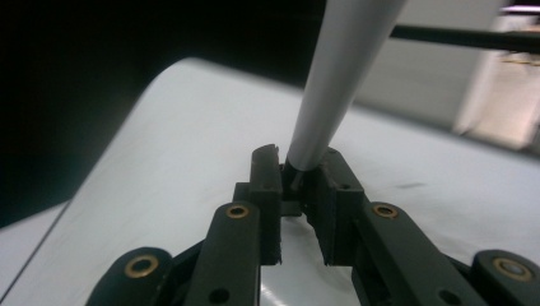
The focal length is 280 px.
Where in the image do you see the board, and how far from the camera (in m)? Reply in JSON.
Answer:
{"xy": [191, 139], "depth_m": 0.173}

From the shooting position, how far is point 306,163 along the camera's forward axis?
0.09 meters

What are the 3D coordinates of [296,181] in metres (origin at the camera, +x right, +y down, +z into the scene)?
(0.009, 0.010, 0.095)

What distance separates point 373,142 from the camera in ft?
0.39

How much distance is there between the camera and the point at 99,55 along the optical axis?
1.862 ft

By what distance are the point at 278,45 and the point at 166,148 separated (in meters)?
1.17

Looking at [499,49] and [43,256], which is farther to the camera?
[499,49]

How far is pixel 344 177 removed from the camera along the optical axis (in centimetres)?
8.0

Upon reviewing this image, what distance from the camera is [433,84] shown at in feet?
4.46

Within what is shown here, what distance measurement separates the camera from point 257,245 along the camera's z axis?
0.200 ft

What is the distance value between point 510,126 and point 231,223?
8.710 feet

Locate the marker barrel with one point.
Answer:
(338, 77)

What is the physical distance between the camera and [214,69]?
0.626 feet

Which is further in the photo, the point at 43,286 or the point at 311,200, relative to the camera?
the point at 43,286

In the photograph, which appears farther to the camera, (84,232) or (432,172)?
(84,232)

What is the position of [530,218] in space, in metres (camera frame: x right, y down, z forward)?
(0.080, 0.020, 0.085)

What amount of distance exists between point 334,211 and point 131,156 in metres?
0.17

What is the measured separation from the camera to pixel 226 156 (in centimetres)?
15.4

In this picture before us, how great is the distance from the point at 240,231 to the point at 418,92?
5.236 feet
